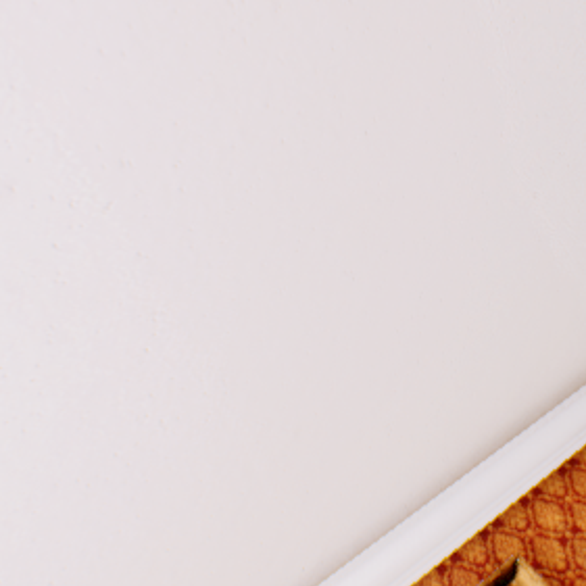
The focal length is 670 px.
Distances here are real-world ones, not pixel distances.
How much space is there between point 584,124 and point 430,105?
0.86 meters

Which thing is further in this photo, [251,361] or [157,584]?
[157,584]

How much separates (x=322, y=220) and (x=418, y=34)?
0.67m

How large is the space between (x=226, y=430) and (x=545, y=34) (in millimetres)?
1828

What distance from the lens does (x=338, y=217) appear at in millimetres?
2241

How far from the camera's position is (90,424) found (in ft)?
7.28

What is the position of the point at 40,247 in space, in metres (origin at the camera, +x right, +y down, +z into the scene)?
(-0.61, -0.13, 1.86)

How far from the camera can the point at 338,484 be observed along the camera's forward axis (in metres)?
2.98

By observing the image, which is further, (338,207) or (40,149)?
(338,207)

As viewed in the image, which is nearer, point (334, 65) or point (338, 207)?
point (334, 65)

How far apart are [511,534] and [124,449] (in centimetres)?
198

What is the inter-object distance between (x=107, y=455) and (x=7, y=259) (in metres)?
0.76

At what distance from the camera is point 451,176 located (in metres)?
2.38

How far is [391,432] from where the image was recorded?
9.77 feet

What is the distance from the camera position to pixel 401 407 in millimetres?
2925

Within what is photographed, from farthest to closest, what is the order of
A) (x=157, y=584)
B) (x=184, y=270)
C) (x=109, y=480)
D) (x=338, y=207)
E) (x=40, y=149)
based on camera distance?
(x=157, y=584), (x=109, y=480), (x=338, y=207), (x=184, y=270), (x=40, y=149)

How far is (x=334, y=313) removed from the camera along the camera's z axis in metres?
2.45

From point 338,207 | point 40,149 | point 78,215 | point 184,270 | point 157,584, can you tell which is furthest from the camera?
point 157,584

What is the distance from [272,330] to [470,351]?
3.51 ft

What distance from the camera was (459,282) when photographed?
8.86ft

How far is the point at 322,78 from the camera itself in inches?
76.6

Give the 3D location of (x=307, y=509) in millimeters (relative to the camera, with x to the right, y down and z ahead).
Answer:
(92, 897, 2956)

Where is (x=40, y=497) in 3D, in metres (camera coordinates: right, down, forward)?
(-0.72, 0.59, 2.27)
